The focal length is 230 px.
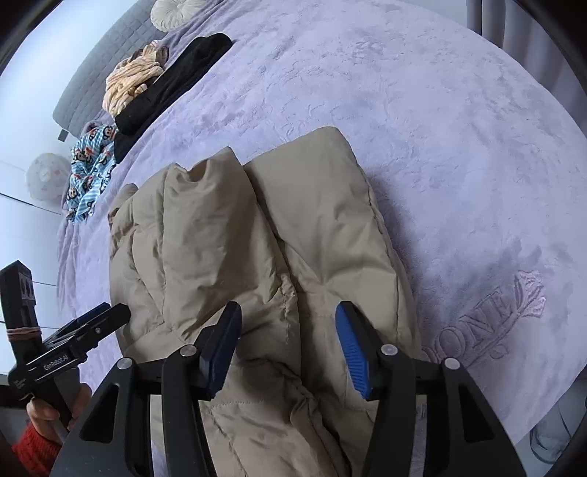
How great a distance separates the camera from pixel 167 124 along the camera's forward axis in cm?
42.0

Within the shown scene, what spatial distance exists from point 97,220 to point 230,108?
1.797ft

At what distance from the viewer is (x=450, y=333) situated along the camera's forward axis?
5.56 inches

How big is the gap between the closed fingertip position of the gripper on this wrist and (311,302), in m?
0.02

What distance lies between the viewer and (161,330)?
137 millimetres

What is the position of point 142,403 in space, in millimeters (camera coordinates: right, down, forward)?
(-51, 55, 52)

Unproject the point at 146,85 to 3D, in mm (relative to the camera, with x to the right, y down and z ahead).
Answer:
(-593, -686, 611)

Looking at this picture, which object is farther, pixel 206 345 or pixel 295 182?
pixel 295 182

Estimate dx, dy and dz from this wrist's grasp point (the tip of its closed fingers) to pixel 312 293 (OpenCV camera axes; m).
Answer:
(0.014, -0.009, 0.009)

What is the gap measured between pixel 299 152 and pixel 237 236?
0.07m

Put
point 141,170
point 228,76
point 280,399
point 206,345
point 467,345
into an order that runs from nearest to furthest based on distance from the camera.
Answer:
point 206,345
point 280,399
point 467,345
point 228,76
point 141,170

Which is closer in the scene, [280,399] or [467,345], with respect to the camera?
[280,399]

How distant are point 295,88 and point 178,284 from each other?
0.31 meters

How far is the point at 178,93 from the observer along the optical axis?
0.46 meters

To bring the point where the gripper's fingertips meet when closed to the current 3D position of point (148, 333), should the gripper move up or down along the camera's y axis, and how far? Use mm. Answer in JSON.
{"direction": "down", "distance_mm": 30}

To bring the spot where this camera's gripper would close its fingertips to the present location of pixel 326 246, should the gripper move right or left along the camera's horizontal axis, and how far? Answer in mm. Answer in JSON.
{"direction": "right", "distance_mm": 21}

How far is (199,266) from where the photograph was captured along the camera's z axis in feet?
0.42

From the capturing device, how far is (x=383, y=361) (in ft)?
0.22

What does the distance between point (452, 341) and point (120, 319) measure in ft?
0.89

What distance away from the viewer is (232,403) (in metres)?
0.10

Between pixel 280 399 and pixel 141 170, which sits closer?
pixel 280 399

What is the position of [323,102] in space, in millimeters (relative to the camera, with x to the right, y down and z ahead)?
(46, -190, 246)

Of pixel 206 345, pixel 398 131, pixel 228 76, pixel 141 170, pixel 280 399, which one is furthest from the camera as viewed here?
pixel 141 170

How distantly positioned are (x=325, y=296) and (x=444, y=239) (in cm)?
12.4

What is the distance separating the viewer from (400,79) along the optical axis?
0.679ft

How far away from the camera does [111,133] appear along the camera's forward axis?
0.62 metres

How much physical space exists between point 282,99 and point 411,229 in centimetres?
25.1
